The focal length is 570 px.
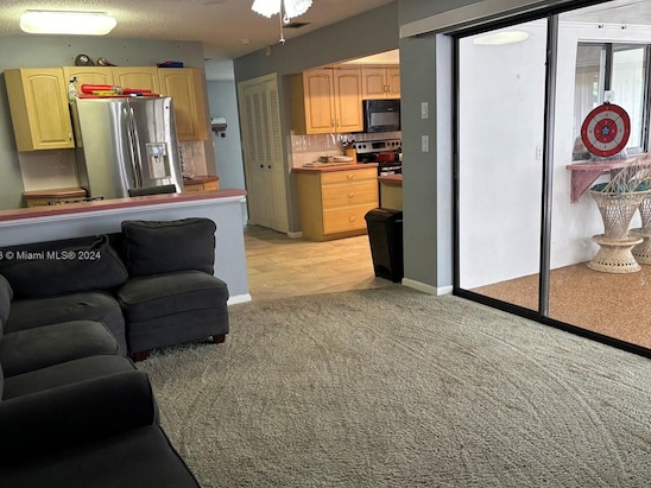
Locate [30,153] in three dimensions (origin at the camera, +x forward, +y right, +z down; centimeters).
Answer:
(569, -293, -90)

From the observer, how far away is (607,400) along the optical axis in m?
2.64

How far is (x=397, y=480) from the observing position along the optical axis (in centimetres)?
213

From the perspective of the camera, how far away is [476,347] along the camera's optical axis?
336 centimetres

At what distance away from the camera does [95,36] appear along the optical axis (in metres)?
5.72

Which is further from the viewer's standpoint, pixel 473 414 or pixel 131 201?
pixel 131 201

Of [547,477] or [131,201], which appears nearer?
[547,477]

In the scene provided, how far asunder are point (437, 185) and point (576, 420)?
2159 mm

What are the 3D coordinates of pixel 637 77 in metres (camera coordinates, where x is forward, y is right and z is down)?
(3.28, 1.80, -0.96)

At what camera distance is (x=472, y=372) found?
9.93ft

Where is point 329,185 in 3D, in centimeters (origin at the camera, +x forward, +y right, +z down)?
(661, 5, -67)

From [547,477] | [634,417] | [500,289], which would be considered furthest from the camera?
[500,289]

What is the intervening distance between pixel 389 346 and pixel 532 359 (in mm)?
825

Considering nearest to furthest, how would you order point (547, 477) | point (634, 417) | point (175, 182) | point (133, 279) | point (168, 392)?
point (547, 477) → point (634, 417) → point (168, 392) → point (133, 279) → point (175, 182)

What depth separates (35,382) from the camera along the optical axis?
2049 millimetres

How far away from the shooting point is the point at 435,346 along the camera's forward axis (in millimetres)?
3411

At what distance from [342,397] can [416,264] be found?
78.0 inches

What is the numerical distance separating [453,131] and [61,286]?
112 inches

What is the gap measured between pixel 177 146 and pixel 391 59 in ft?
9.59

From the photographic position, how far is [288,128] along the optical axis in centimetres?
689

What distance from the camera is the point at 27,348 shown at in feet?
7.94

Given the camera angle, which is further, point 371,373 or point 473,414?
point 371,373

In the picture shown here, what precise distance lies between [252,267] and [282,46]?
2.74 meters
